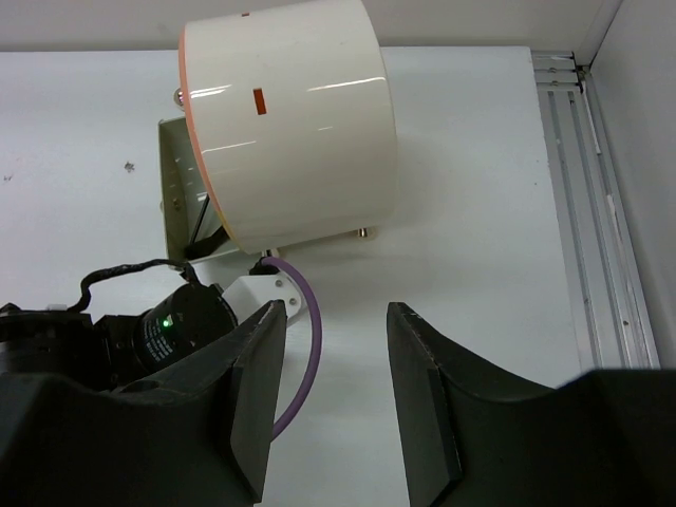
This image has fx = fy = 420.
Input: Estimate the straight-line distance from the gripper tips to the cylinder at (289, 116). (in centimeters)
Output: 23.5
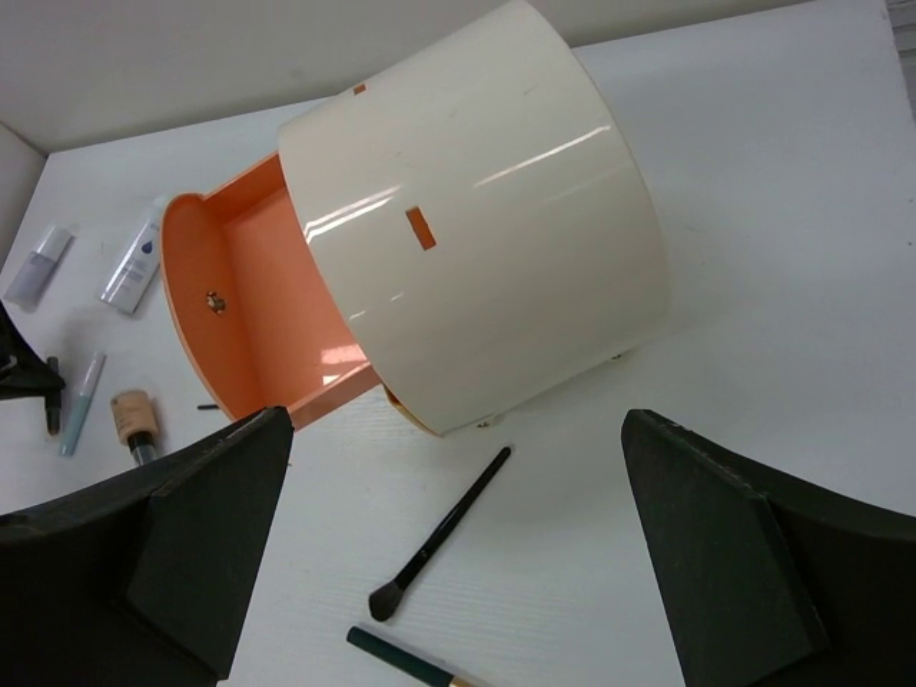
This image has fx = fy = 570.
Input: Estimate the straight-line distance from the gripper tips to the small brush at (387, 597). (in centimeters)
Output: 35.5
